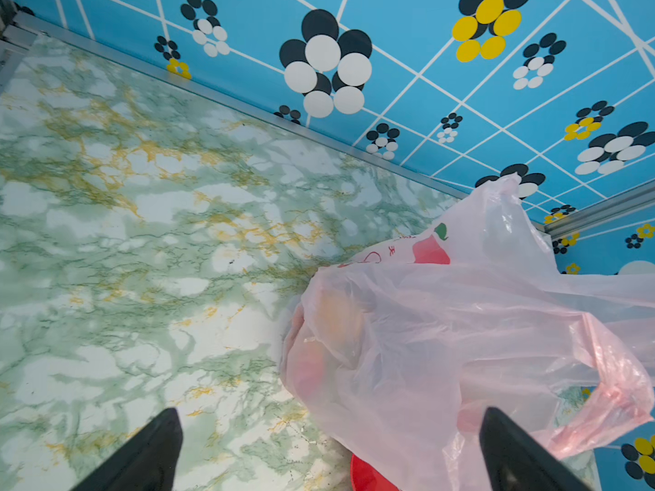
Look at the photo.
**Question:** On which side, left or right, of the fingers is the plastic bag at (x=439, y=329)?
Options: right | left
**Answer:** right

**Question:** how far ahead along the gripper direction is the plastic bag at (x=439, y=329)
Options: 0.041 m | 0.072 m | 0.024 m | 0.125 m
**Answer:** 0.125 m

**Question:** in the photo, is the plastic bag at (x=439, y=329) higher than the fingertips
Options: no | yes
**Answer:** yes

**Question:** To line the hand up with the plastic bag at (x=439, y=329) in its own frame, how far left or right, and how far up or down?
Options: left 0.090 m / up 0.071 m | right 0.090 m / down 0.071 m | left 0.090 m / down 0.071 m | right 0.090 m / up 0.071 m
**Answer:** right 0.090 m / down 0.071 m

